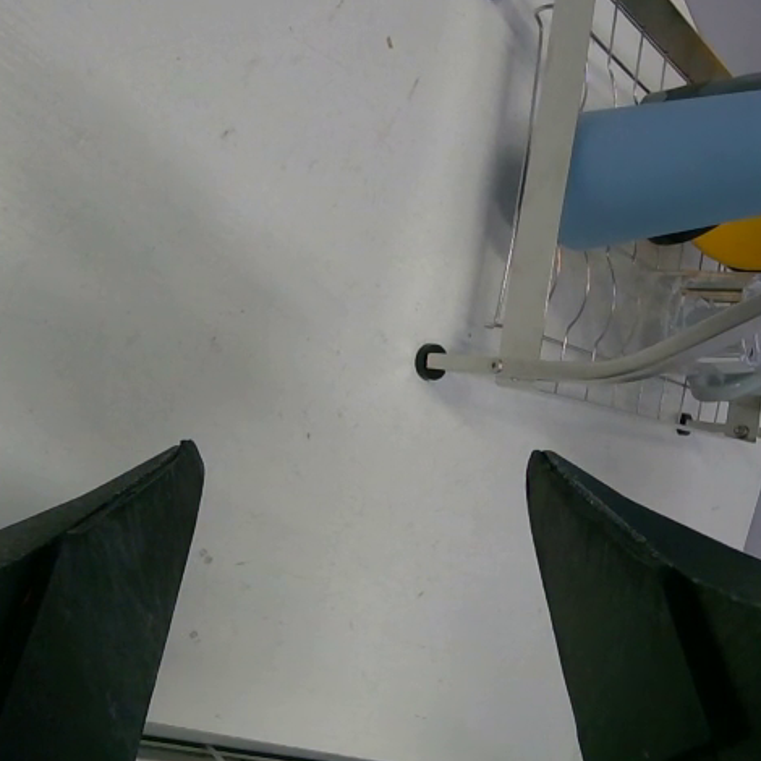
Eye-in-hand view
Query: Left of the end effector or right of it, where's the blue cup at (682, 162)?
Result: right
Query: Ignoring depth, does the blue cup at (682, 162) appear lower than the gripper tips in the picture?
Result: no
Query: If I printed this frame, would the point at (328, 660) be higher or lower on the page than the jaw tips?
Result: lower
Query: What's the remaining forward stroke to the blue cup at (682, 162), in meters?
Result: 0.22 m
